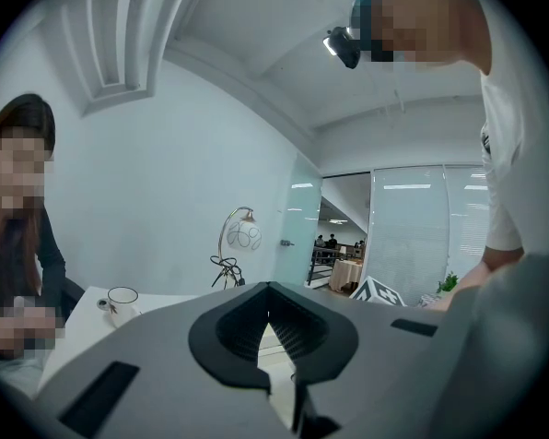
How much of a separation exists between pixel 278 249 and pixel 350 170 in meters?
1.808

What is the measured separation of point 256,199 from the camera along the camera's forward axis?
156.1cm

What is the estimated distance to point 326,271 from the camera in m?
3.782

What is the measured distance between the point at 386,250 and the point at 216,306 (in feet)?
7.295

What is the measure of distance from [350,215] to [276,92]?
3.435 metres

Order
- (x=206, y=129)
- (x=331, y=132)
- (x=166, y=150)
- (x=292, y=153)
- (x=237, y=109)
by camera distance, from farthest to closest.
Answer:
(x=331, y=132) > (x=292, y=153) > (x=237, y=109) > (x=206, y=129) > (x=166, y=150)

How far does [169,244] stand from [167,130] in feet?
3.217

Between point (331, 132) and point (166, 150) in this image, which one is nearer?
point (166, 150)

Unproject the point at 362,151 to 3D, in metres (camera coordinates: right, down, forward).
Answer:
(1.541, -1.167, 2.065)

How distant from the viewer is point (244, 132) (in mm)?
1394

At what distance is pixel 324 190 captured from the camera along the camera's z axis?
2853 mm

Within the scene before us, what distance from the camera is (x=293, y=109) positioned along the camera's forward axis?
211.8cm

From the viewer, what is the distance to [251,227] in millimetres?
498

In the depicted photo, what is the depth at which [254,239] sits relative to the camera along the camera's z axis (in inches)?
19.36

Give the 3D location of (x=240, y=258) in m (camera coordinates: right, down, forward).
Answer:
(-0.361, 0.426, 1.448)

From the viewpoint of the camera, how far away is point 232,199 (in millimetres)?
1355

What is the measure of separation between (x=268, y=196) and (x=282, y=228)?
0.477 meters

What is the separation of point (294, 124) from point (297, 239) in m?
2.021

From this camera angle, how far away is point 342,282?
3220mm

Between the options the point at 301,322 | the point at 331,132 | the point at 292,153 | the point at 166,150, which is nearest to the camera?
the point at 301,322

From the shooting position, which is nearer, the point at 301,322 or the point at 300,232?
the point at 301,322

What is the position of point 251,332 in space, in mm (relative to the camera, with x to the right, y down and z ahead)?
(-15, 78, 80)

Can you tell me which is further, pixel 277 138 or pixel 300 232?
pixel 300 232
